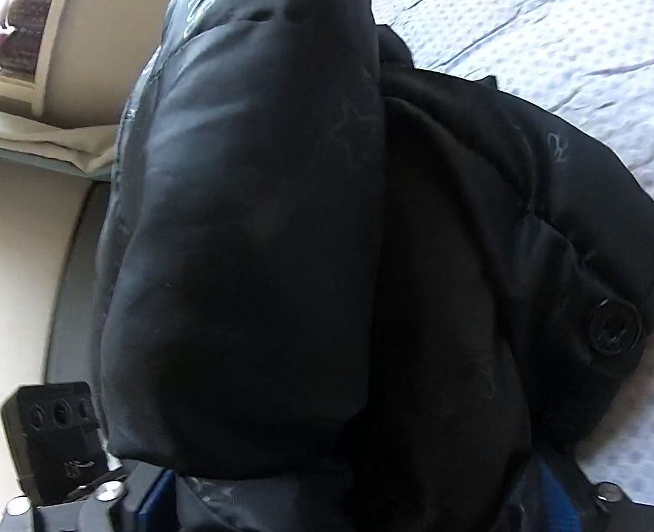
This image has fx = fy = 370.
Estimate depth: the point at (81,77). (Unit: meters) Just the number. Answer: 0.800
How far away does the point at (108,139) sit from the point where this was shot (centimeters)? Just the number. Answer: 93.1
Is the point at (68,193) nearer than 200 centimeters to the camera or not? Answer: Yes
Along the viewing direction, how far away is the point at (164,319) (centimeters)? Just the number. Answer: 6.2
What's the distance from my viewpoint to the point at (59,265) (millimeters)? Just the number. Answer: 1010
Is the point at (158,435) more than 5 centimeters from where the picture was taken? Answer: Yes
